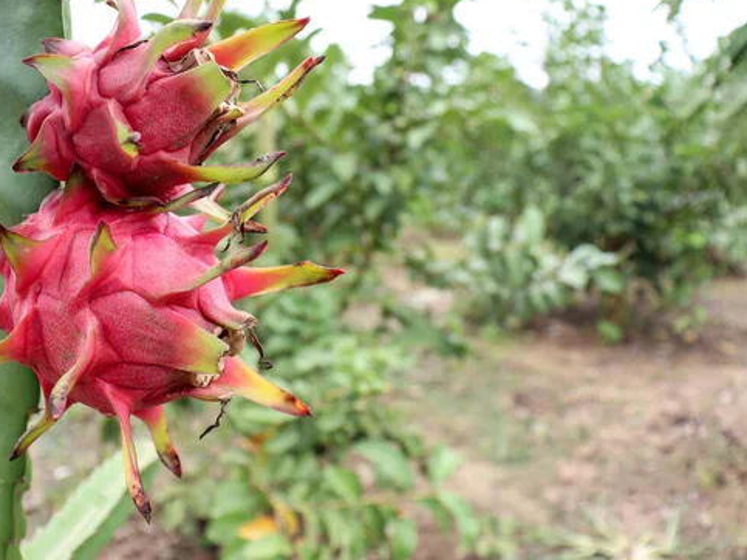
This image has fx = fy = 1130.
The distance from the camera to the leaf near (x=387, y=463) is 0.947 metres.
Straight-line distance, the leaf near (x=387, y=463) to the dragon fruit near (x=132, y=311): 0.502 metres.
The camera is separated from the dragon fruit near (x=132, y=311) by 0.494 metres.
